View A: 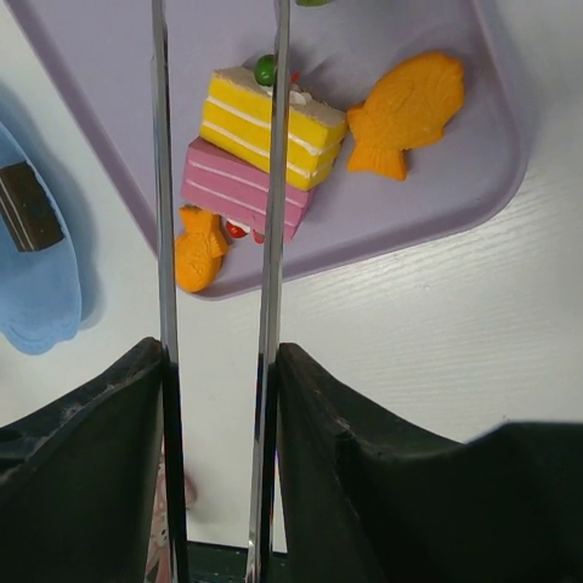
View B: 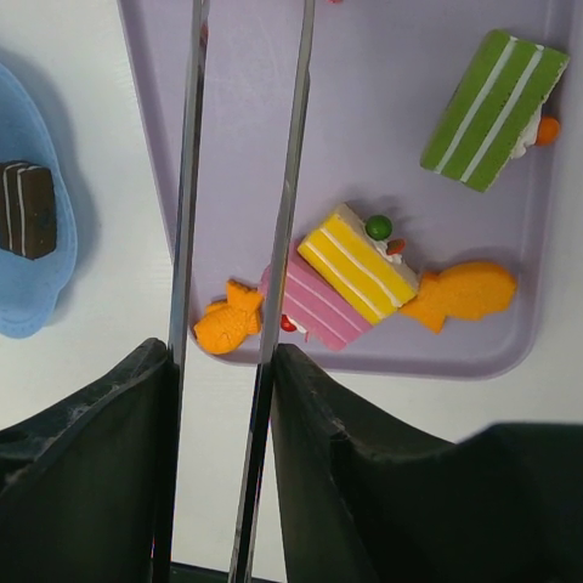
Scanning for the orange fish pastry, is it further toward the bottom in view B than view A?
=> yes
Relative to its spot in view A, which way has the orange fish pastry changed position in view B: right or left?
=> left
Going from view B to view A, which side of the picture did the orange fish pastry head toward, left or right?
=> right
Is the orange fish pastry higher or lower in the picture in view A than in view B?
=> higher
